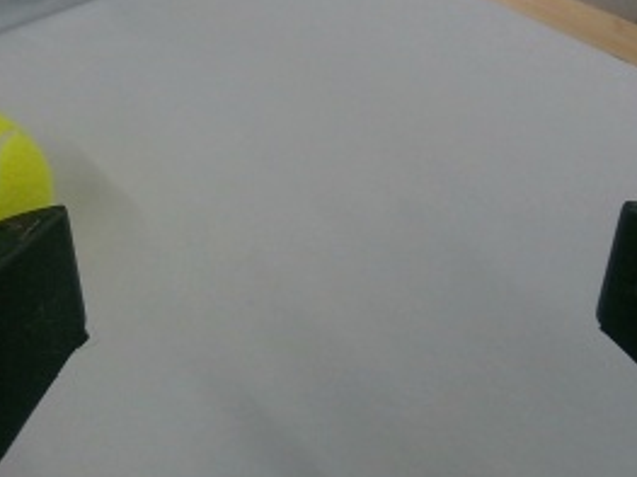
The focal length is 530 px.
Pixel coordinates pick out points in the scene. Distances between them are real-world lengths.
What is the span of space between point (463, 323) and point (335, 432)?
2.77 inches

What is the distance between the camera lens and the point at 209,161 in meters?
0.271

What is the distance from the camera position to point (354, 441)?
0.613 ft

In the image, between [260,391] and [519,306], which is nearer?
[260,391]

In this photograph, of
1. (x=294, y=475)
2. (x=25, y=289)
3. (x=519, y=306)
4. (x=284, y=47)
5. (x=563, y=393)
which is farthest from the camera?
(x=284, y=47)

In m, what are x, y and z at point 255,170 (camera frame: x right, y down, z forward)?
(-0.032, -0.035, 0.269)

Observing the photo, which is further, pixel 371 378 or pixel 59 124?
pixel 59 124

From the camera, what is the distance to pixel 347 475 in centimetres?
18.0

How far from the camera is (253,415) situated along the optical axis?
0.191 m

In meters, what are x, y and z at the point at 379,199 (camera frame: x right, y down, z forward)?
(0.030, -0.019, 0.260)

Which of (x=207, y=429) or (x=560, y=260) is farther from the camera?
(x=560, y=260)

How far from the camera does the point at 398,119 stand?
11.79 inches

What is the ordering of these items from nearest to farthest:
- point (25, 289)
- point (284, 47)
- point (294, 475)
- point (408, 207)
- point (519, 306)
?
point (25, 289)
point (294, 475)
point (519, 306)
point (408, 207)
point (284, 47)

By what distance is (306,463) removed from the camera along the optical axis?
0.182m

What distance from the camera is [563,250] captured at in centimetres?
24.4

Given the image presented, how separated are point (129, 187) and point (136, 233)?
30 millimetres

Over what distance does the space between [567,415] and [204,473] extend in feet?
0.433

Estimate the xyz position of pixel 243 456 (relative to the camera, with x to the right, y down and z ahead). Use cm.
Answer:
(-2.6, 7.5, 18.2)

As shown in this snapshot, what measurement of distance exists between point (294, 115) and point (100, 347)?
0.163 meters

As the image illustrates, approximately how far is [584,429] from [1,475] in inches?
8.01

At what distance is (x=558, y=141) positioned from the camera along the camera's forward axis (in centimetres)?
29.5

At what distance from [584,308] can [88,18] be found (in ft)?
1.135

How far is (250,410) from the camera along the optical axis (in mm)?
192
